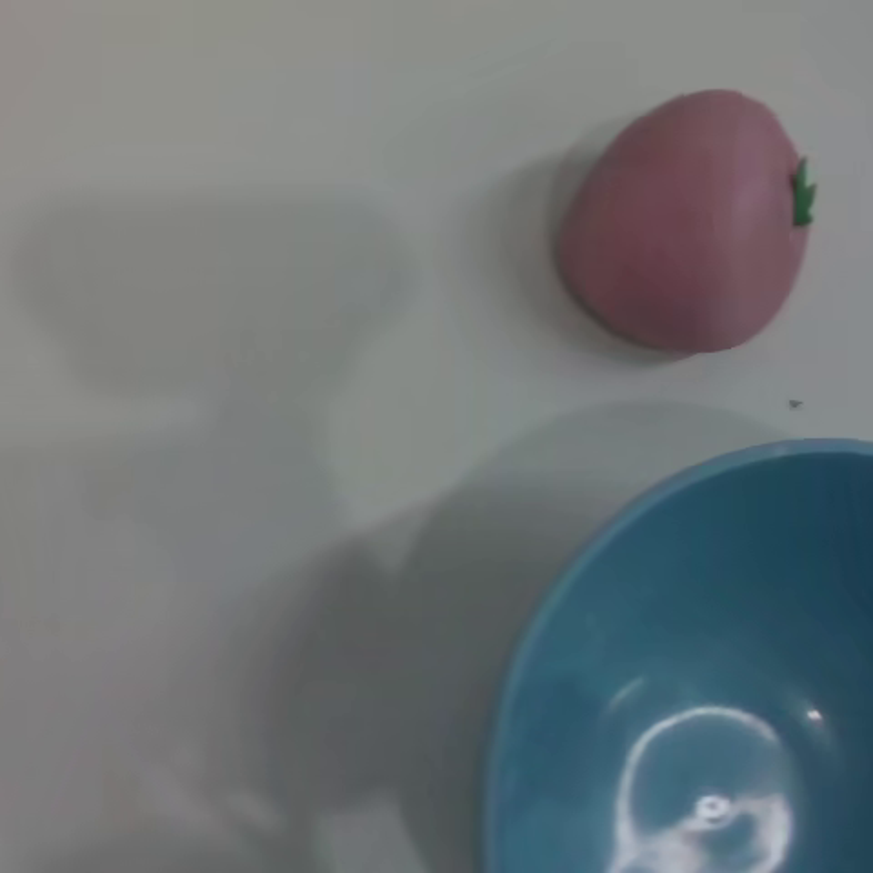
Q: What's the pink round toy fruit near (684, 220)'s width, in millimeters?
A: around 59 mm
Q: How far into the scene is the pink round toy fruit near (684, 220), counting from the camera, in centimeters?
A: around 25.9 cm
